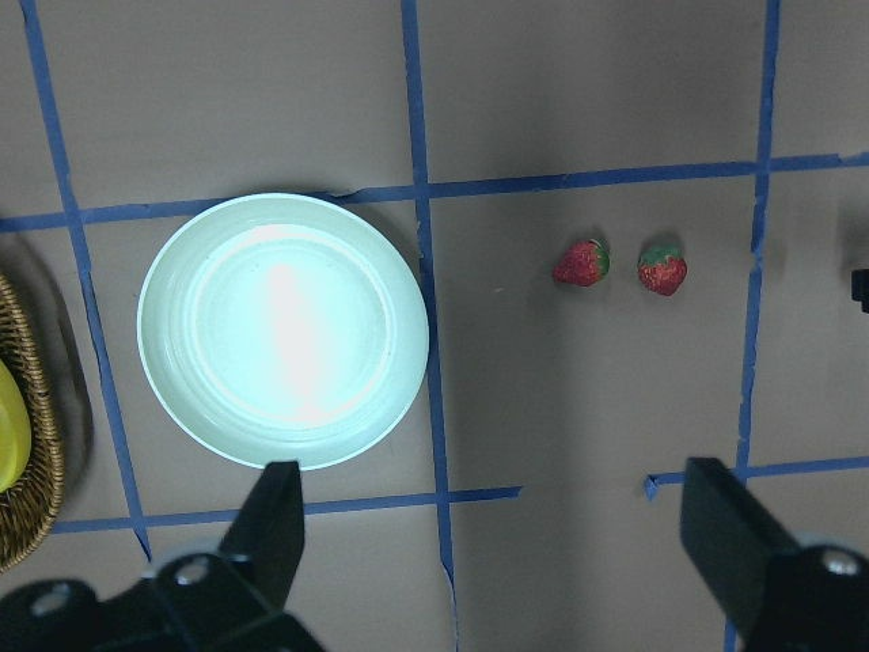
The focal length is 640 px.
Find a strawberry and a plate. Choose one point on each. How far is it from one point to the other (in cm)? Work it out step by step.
Strawberry: at (584, 265), depth ~ 42.7 cm
Plate: at (281, 322), depth ~ 45.0 cm
Gap in the image plane ~ 21.3 cm
Depth gap = 45.0 - 42.7 = 2.3 cm
Straight-line distance = sqrt(gap in the image plane**2 + depth gap**2) = sqrt(21.3**2 + 2.3**2) = 21.4 cm
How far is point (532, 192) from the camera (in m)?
0.44
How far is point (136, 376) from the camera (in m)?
0.46
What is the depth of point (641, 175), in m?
0.44
